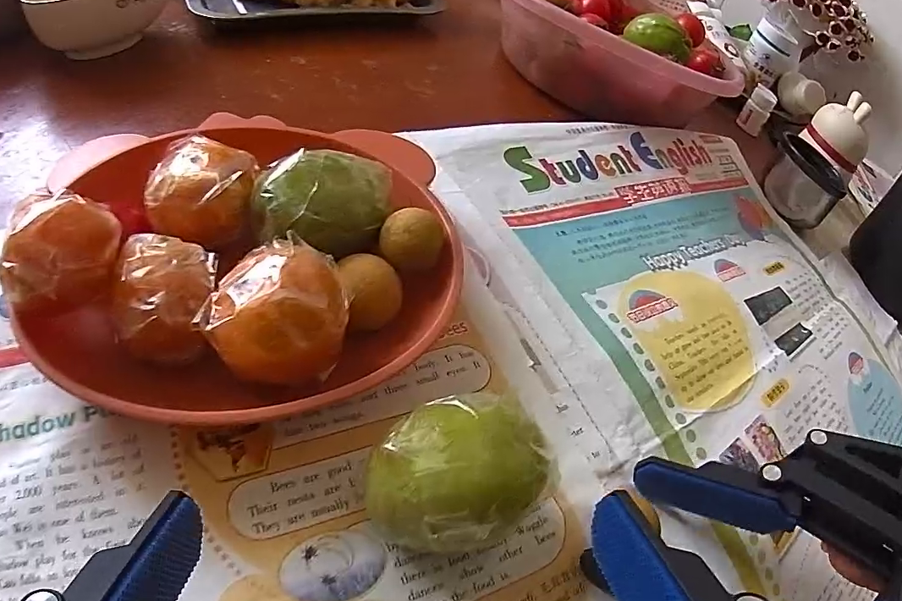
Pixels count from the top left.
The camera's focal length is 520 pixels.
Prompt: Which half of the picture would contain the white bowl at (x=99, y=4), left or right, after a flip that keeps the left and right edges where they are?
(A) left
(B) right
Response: A

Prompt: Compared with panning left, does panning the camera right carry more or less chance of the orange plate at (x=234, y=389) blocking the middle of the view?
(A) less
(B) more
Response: A

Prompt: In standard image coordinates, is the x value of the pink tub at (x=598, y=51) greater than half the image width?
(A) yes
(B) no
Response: A

